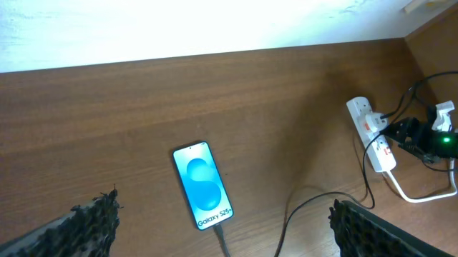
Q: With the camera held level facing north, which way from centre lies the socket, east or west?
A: east
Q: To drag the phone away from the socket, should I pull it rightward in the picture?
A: no
